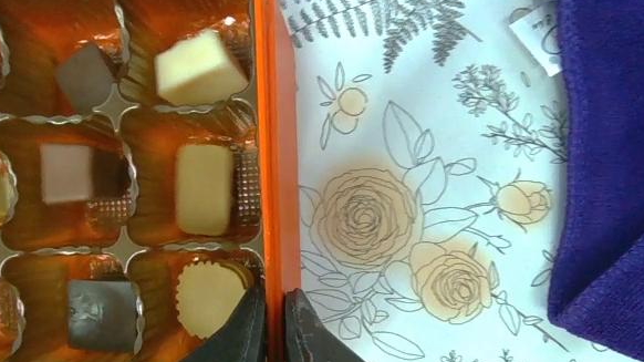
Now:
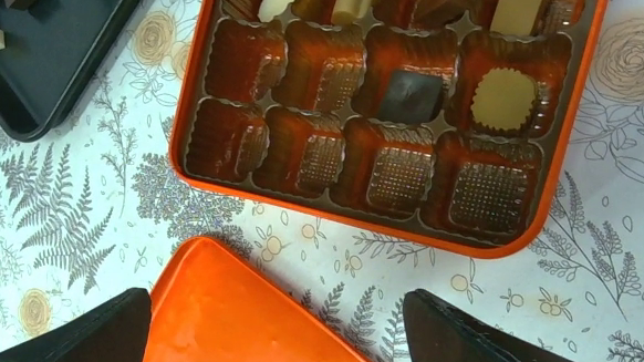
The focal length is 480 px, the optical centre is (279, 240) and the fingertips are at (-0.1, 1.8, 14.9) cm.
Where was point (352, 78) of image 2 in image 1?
[17, 312]
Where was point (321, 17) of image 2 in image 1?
out of view
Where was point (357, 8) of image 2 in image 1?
[3, 203]
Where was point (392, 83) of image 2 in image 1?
[74, 303]
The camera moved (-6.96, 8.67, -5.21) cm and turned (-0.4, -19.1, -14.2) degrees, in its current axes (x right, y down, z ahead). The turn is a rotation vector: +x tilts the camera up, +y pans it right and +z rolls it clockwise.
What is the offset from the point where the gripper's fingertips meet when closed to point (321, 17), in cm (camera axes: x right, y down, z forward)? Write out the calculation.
Match in image 1: out of view, so can't triangulate
Depth ~ 25.6 cm
Right of the camera = (x - centre x) * depth / focal length = (321 - 279) * 25.6 / 480 = 2.2 cm
Down from the camera = (y - centre y) * depth / focal length = (17 - 240) * 25.6 / 480 = -11.9 cm
From the fingertips = (right, down, depth) - fingertips = (2.2, -11.9, 25.6) - (-0.1, 1.8, 14.9) = (2.3, -13.7, 10.7) cm
Between the fingers? no
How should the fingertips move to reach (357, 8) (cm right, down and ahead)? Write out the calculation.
Match in image 1: (3, 203)
Lens distortion: small
Without the rotation = (3, 203) rotated by (0.4, 19.1, 14.2) degrees = (201, 163)
Disparity in x = 201 - 357 = -156 px
Pixels from centre = 201 - 279 = -78 px
Depth = (focal length * move right - pixels from centre * move ahead) / disparity = (480 * (-6.96) - (-78) * (-5.21)) / (-156) = (-3340.8 - 406.38) / (-156) = -3747.18 / (-156) = 24.0 cm
Right of the camera = (x - centre x) * depth / focal length = (357 - 279) * 24.0 / 480 = 3.9 cm
Down from the camera = (y - centre y) * depth / focal length = (8 - 240) * 24.0 / 480 = -11.6 cm
From the fingertips = (right, down, depth) - fingertips = (3.9, -11.6, 24.0) - (-0.1, 1.8, 14.9) = (4.0, -13.4, 9.1) cm
Between the fingers? no
